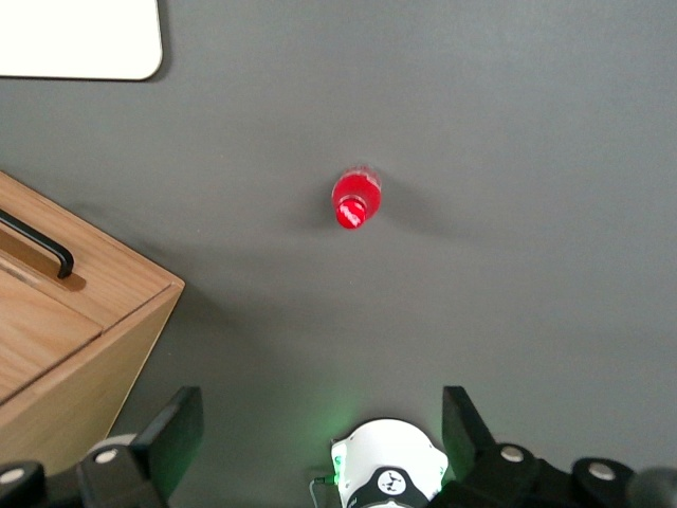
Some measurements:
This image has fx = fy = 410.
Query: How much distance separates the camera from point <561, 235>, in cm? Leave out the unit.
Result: 53.7
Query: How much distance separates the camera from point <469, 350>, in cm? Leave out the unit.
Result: 60.3
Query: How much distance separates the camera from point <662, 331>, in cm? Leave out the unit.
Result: 56.9
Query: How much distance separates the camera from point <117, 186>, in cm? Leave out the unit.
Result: 56.7
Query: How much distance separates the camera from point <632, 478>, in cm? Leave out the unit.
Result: 8.6
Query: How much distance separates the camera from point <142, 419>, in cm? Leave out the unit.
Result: 69.8
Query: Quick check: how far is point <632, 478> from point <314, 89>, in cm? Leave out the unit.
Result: 49.7
